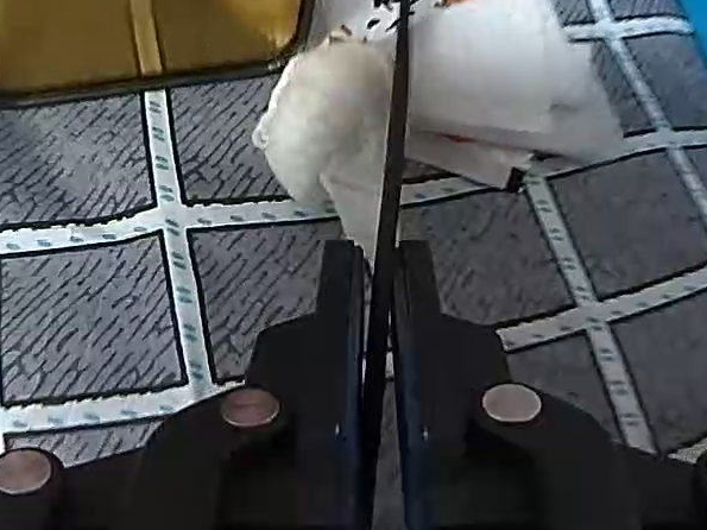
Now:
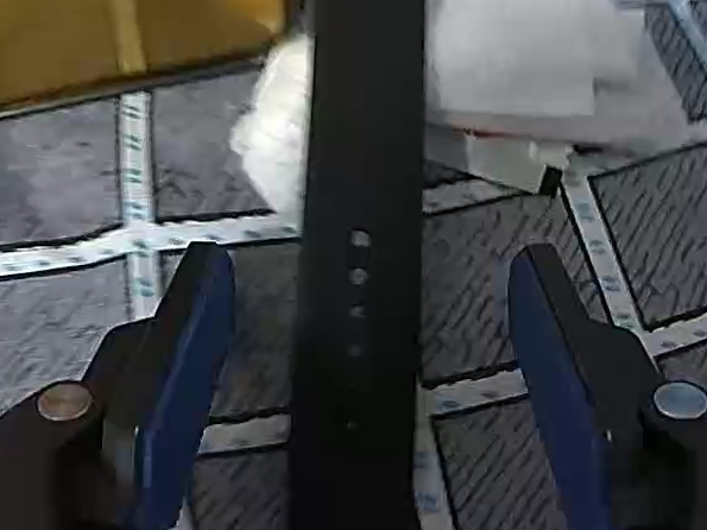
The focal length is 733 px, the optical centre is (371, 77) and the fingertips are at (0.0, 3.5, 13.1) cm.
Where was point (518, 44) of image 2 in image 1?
[491, 68]
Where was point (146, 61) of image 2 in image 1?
[163, 63]
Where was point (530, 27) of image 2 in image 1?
[501, 55]
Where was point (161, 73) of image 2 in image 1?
[176, 74]
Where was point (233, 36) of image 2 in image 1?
[244, 46]
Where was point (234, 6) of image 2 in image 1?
[246, 20]
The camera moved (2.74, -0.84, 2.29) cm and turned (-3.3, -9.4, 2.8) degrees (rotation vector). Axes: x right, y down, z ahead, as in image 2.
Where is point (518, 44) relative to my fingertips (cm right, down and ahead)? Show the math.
Match in image 1: (491, 68)
Lens distortion: small
Without the rotation = (491, 68) rotated by (3.3, 9.4, -2.8) degrees = (618, 15)
Shift in x = 618 - 518 = 100 px
Pixels from centre = 618 - 371 = 247 px
Depth = (focal length * move right - pixels from centre * move ahead) / shift = (733 * 2.74 - 247 * 2.29) / 100 = (2008.42 - 565.63) / 100 = 1442.79 / 100 = 14.4 cm
Right of the camera = (x - centre x) * depth / focal length = (518 - 371) * 14.4 / 733 = 2.9 cm
Down from the camera = (y - centre y) * depth / focal length = (44 - 77) * 14.4 / 733 = -0.6 cm
Offset = (right, down, depth) - fingertips = (2.9, -0.6, 14.4) - (0.0, 3.5, 13.1) = (2.9, -4.1, 1.3) cm
Between the fingers? no
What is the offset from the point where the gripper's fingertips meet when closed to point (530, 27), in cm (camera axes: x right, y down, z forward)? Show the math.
Match in image 1: (501, 55)
Lens distortion: small
Without the rotation = (501, 55) rotated by (3.3, 9.4, -2.8) degrees = (628, 1)
Shift in x = 628 - 530 = 98 px
Pixels from centre = 628 - 371 = 257 px
Depth = (focal length * move right - pixels from centre * move ahead) / shift = (733 * 2.74 - 257 * 2.29) / 98 = (2008.42 - 588.53) / 98 = 1419.89 / 98 = 14.5 cm
Right of the camera = (x - centre x) * depth / focal length = (530 - 371) * 14.5 / 733 = 3.1 cm
Down from the camera = (y - centre y) * depth / focal length = (27 - 77) * 14.5 / 733 = -1.0 cm
Offset = (right, down, depth) - fingertips = (3.1, -1.0, 14.5) - (0.0, 3.5, 13.1) = (3.1, -4.5, 1.4) cm
Between the fingers? no
